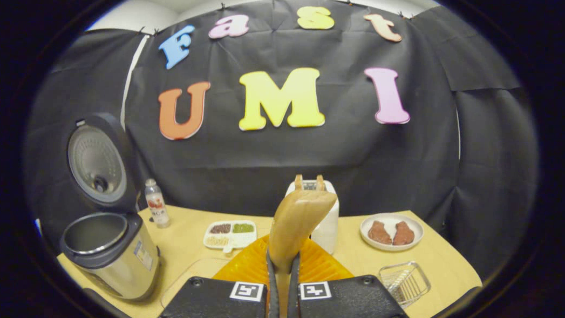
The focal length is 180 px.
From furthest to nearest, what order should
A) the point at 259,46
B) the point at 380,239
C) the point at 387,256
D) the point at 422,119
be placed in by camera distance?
the point at 259,46 > the point at 422,119 > the point at 380,239 > the point at 387,256

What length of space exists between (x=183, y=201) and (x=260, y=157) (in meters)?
0.451

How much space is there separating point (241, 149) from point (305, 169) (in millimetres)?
268

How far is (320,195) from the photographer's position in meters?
0.097

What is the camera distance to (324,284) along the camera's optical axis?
2.33 inches

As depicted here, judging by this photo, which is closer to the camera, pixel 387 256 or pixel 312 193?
pixel 312 193

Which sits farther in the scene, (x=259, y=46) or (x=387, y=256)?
(x=259, y=46)

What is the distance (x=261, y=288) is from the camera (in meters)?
0.058

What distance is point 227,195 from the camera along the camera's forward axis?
69.7cm

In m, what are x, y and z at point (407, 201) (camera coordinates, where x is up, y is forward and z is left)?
(-0.208, 0.611, -0.565)

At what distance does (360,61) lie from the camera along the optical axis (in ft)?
2.021

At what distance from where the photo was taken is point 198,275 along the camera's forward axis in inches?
10.62

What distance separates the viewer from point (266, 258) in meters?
0.095

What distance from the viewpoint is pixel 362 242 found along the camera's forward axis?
40.1 centimetres

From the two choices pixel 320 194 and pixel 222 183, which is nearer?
pixel 320 194

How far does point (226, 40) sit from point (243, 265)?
0.983 m

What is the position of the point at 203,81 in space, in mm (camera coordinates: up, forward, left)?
(410, 662, 357)

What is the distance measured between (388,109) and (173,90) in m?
0.967

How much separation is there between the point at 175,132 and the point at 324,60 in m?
0.764

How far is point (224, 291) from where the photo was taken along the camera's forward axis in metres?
0.052

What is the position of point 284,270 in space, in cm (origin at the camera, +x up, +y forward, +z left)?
(-8.2, 9.1, -0.2)

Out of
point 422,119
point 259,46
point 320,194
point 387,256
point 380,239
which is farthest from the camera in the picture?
point 259,46

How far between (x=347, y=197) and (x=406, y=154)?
33.4cm
